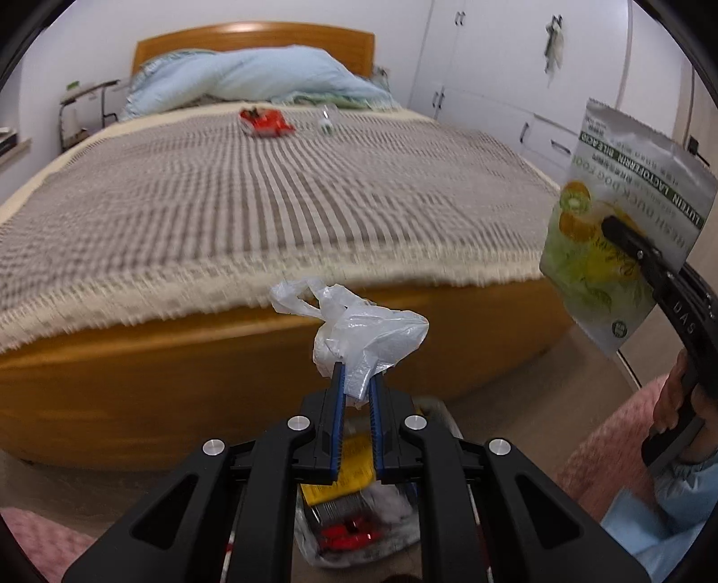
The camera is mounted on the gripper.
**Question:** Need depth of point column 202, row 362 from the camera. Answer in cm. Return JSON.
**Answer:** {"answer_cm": 16.4}

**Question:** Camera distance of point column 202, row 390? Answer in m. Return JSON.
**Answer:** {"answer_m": 0.181}

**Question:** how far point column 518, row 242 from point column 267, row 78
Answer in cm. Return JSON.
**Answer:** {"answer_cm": 120.3}

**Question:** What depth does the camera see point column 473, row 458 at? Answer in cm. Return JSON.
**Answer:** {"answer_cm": 6.5}

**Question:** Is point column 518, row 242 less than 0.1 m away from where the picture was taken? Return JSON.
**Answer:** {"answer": false}

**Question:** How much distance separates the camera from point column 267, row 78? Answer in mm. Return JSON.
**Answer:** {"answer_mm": 853}

